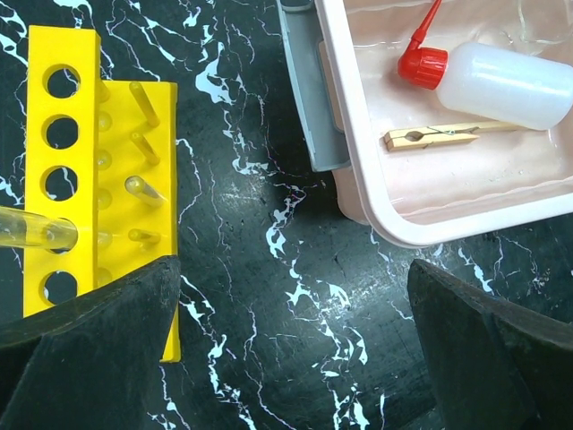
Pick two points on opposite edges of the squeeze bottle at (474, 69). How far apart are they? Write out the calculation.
Physical size ≈ 14.8 cm
Opposite edges: (412, 37), (565, 116)
Size in the image = √((565 - 412)² + (116 - 37)²) = 172 px
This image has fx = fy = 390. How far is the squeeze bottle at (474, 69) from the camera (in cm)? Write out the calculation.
Depth = focal length · physical size / size in the image = 390 · 14.8 / 172 = 33.6 cm
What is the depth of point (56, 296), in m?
0.309
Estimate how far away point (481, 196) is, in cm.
37.5
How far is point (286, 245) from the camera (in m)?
0.344
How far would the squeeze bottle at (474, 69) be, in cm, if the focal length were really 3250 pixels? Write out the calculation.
Depth = focal length · physical size / size in the image = 3250 · 14.8 / 172 = 279.7 cm
